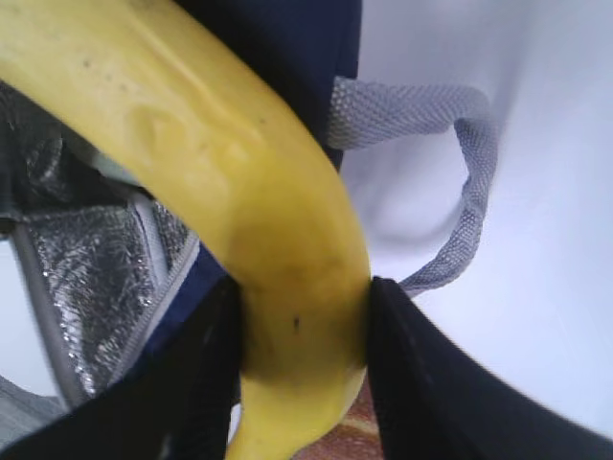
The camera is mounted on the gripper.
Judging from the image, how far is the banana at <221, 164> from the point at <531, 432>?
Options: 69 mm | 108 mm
69 mm
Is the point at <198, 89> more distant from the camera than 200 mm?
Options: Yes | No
No
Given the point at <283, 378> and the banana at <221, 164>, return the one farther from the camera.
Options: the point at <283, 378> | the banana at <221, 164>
the point at <283, 378>
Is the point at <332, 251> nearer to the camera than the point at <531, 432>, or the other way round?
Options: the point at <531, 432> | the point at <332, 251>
the point at <531, 432>
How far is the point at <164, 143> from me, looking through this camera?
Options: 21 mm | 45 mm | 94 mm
94 mm
